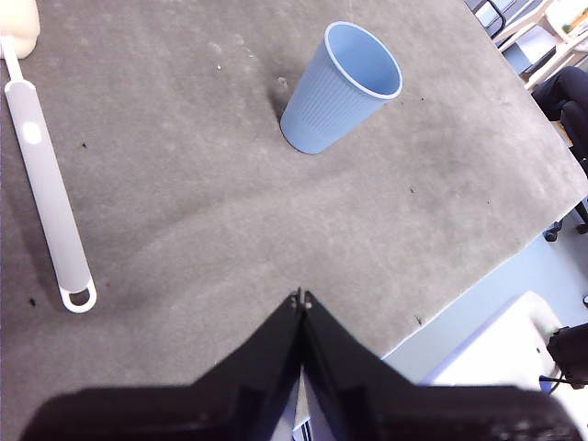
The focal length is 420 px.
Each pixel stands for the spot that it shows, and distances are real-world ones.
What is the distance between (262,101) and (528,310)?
0.470 metres

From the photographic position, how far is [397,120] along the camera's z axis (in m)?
0.543

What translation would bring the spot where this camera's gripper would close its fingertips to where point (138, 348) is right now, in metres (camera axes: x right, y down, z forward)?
(-0.104, 0.055, 0.135)

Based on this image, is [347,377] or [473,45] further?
[473,45]

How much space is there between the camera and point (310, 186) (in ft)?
1.351

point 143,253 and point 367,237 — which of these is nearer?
point 143,253

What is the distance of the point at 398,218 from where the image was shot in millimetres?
457

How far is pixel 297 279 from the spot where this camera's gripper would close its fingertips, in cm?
22.2

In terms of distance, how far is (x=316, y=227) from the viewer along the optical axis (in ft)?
1.283

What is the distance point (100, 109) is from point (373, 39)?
23.7cm

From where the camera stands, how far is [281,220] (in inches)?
14.69

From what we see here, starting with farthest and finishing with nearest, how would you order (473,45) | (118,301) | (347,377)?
(473,45)
(118,301)
(347,377)

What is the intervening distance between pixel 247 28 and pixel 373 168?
0.696 ft

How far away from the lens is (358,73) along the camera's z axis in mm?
389

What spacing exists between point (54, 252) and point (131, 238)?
50 mm

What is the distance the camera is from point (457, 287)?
0.456m

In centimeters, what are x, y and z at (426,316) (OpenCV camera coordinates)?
(12.4, 9.4, 41.2)

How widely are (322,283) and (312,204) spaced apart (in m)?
0.080

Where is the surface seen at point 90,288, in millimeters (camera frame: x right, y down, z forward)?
(-132, 42, 263)

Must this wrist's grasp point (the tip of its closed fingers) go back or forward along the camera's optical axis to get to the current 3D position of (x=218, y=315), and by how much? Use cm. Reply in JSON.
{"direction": "forward", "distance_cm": 17.2}

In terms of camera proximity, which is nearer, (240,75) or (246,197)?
(246,197)

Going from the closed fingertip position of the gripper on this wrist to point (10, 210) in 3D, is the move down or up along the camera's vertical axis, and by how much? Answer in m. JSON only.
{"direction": "up", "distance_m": 0.033}

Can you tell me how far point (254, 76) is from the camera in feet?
1.445

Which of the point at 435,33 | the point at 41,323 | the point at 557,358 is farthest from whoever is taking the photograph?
the point at 435,33

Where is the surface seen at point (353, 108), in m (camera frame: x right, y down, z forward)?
(0.044, -0.095, 0.354)

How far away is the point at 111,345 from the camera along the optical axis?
261 mm

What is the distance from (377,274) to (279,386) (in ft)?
1.060
